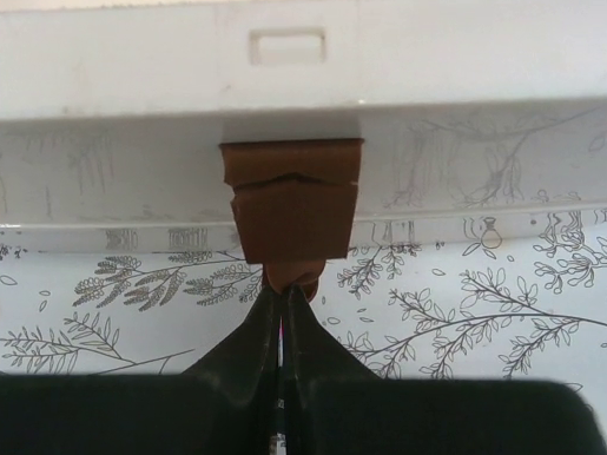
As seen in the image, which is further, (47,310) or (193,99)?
(47,310)

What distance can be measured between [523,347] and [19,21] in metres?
0.206

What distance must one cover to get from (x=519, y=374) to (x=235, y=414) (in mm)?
189

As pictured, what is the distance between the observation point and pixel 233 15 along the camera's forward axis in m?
0.082

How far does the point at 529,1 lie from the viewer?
0.086m

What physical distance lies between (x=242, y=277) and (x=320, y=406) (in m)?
0.169

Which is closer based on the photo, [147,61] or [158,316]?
[147,61]

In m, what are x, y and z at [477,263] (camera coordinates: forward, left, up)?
(0.203, -0.076, -0.016)

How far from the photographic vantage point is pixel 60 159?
9.6 cm

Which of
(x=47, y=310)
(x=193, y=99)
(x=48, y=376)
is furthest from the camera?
(x=47, y=310)

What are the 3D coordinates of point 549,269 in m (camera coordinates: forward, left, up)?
(0.203, -0.107, -0.018)

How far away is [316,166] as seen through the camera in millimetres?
91

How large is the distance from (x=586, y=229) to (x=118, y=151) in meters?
0.198

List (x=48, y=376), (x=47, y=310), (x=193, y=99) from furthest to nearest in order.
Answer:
1. (x=47, y=310)
2. (x=193, y=99)
3. (x=48, y=376)

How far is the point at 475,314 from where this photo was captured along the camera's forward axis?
200 mm

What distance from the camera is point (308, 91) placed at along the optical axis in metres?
0.081

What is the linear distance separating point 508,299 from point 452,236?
3.8cm

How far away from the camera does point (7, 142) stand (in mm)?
88

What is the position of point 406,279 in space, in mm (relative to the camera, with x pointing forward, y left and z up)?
(202, -44, -23)

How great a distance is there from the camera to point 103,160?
3.82 inches

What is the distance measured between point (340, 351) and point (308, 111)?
46 mm

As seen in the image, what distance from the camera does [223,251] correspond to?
20.3cm

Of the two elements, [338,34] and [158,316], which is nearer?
[338,34]
